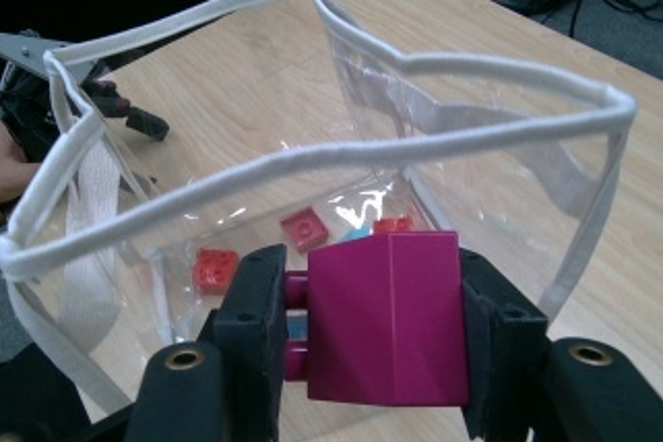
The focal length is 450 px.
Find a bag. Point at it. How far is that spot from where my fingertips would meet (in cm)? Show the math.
Where the fingertips would meet: at (356, 274), depth ~ 11.2 cm
Bag: at (465, 143), depth ~ 15.7 cm
Ahead = object depth - fingertip depth = 15.7 - 11.2 = 4.5 cm
Right of the fingertips ~ 4.2 cm
Down from the fingertips ~ -4.3 cm
Straight-line distance = sqrt(ahead**2 + right**2 + down**2) = sqrt(4.5**2 + 4.2**2 + (-4.3)**2) = 7.5 cm
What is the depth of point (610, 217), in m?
0.366
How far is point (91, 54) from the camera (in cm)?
27.9
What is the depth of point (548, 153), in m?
0.203
